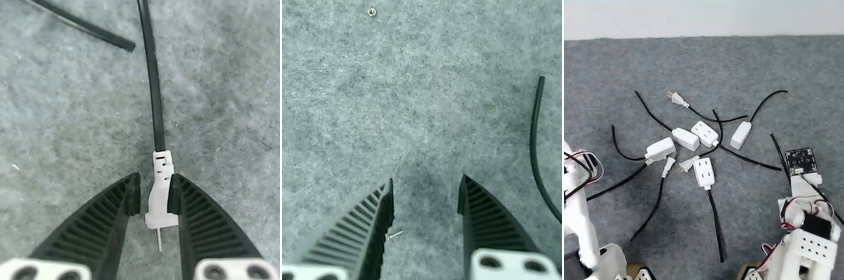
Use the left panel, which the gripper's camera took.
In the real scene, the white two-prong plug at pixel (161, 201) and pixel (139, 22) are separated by 9.7 cm, point to point.
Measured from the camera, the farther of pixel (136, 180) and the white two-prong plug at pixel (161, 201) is the white two-prong plug at pixel (161, 201).
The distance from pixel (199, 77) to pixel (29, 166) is 10.2 cm.
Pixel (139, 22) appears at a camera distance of 14.3 cm.
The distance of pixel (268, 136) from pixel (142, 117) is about 7.9 cm.
